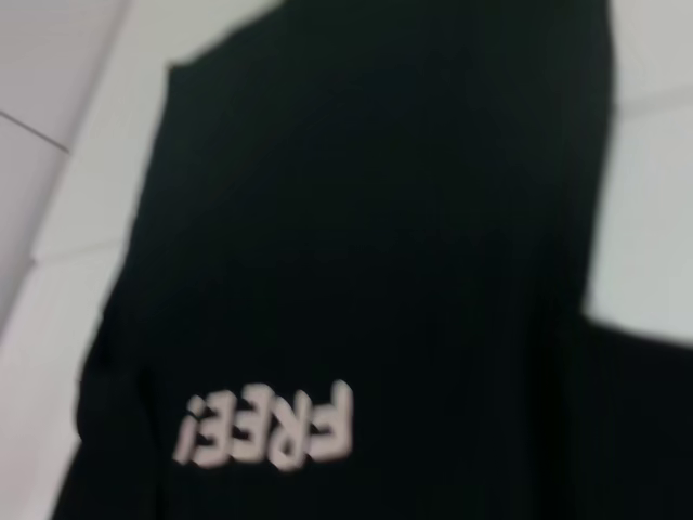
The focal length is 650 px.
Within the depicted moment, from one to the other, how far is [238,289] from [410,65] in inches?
9.12

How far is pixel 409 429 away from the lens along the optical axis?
0.389m

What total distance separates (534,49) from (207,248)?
329 mm

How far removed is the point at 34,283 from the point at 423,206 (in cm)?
58.4

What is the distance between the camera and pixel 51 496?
0.603m

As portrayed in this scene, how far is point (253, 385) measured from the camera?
49.1 centimetres

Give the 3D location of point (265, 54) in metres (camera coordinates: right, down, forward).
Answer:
(-0.091, -0.217, 0.690)

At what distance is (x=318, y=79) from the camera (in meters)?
0.607

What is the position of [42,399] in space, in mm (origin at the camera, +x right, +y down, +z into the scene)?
(-322, 142, 687)

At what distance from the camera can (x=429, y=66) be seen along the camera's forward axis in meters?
0.516

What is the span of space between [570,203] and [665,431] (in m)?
0.139

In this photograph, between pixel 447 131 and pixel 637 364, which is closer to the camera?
pixel 637 364

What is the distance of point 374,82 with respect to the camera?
552 millimetres

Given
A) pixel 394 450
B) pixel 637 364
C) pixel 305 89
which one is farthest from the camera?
pixel 305 89

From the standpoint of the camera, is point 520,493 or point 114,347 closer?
point 520,493

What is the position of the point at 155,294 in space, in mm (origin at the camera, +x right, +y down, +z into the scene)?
(-189, 30, 630)

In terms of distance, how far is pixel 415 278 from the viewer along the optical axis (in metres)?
0.434

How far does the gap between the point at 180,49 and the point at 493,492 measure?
27.35 inches

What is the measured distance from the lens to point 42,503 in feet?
1.989

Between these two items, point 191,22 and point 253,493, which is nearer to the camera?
point 253,493

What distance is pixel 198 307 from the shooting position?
57.8 cm

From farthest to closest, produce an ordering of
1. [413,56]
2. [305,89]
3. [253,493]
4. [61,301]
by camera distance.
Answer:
[61,301], [305,89], [413,56], [253,493]

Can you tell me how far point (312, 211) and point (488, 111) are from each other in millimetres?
161
